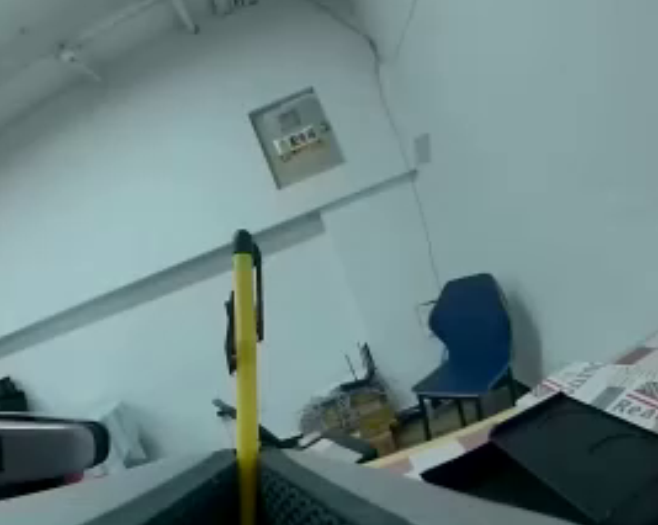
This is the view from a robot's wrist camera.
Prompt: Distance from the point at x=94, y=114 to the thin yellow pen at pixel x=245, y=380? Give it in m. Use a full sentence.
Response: The thin yellow pen at pixel x=245, y=380 and the point at x=94, y=114 are 2.96 metres apart.

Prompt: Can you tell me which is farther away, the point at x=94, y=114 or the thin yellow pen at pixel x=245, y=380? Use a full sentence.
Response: Between the point at x=94, y=114 and the thin yellow pen at pixel x=245, y=380, the more distant from the lens is the point at x=94, y=114.

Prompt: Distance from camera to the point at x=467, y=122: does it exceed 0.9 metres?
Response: yes

